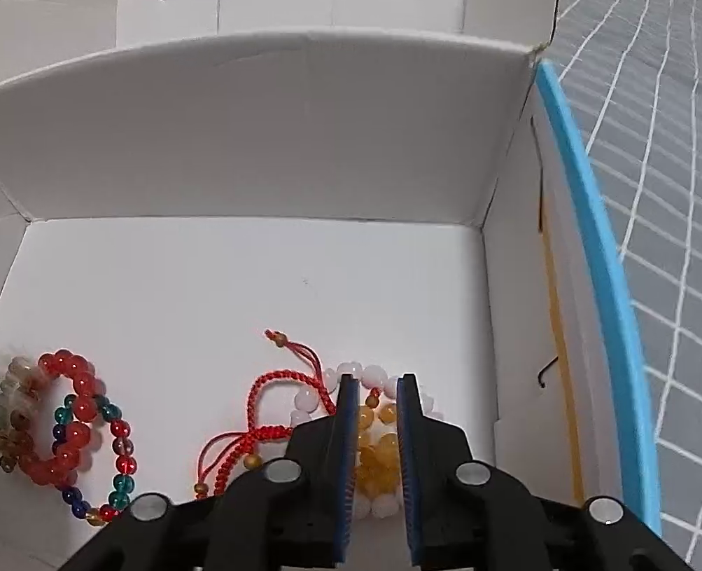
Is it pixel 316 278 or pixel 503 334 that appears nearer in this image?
pixel 503 334

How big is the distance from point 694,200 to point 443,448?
32.9cm

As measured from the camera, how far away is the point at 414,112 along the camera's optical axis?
6.86 inches

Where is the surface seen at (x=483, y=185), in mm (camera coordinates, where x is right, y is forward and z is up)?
(68, 209, 51)

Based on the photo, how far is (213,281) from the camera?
0.752 ft

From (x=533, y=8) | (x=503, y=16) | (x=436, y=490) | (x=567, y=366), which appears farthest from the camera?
(x=503, y=16)

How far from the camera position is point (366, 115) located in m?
0.178

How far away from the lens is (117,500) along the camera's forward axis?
16.9 cm

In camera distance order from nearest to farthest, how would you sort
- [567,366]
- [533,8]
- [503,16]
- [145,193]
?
[567,366] → [533,8] → [503,16] → [145,193]

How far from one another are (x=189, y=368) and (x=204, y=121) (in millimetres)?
121

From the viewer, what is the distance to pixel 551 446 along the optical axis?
0.121 m

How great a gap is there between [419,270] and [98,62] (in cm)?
19.4

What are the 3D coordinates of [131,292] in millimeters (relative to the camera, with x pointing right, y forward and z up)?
(-128, 228, -4)

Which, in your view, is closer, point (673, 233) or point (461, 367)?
point (461, 367)

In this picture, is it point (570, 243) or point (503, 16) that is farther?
point (503, 16)

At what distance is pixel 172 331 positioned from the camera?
8.49 inches

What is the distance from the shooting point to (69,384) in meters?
0.199

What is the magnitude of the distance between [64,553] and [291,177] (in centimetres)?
23.9

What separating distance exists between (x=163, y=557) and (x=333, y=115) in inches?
6.84

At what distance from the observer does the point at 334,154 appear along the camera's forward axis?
0.201m

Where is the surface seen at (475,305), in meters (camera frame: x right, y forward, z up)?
(0.065, 0.217, -0.011)

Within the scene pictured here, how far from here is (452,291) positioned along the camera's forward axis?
0.728 ft

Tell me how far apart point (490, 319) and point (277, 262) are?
11.8cm
